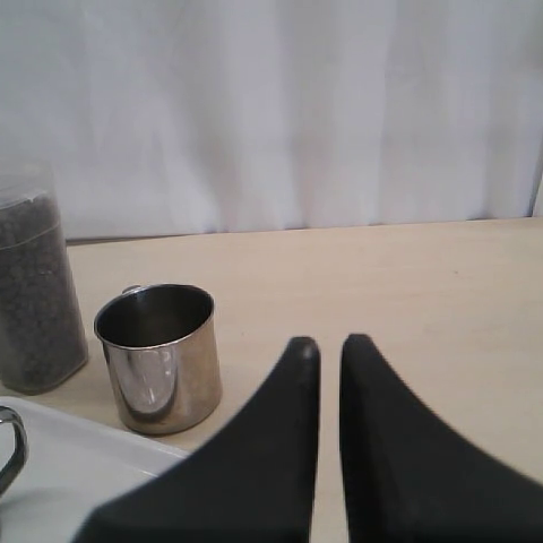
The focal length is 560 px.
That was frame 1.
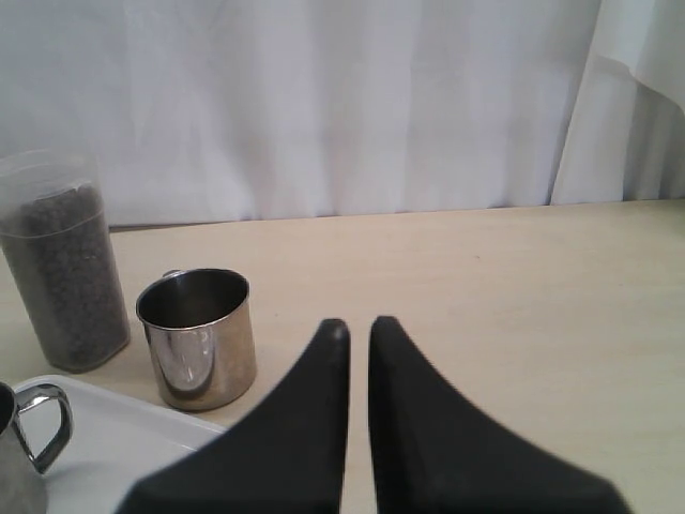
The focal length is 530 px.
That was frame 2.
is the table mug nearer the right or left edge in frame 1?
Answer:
left
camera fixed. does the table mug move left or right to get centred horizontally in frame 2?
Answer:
right
